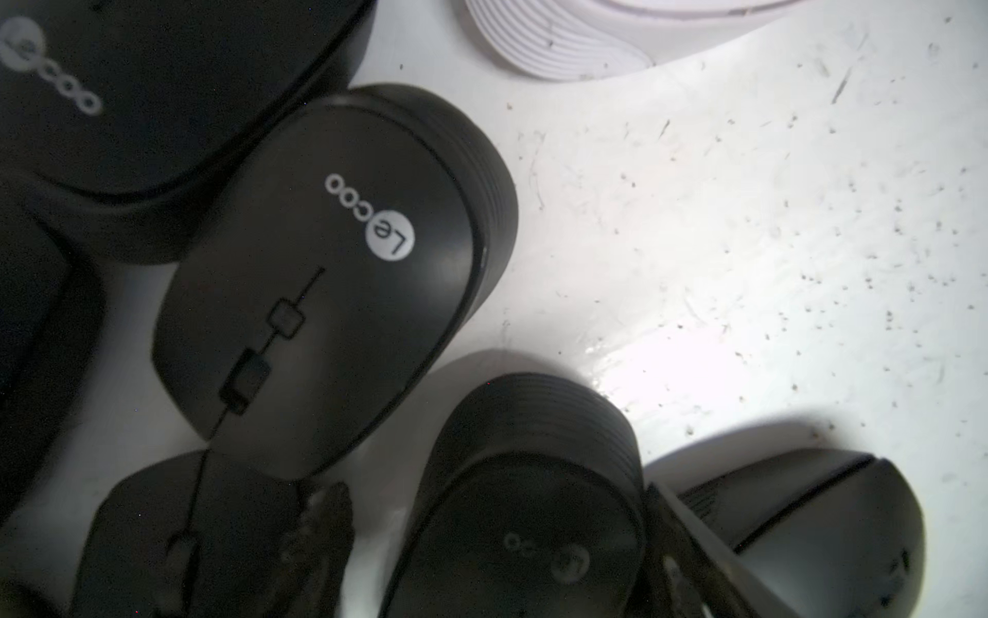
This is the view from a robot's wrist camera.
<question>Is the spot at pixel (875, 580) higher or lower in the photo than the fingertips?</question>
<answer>Lower</answer>
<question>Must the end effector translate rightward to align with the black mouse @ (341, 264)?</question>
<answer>No</answer>
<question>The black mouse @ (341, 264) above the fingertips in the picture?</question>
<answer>Yes</answer>
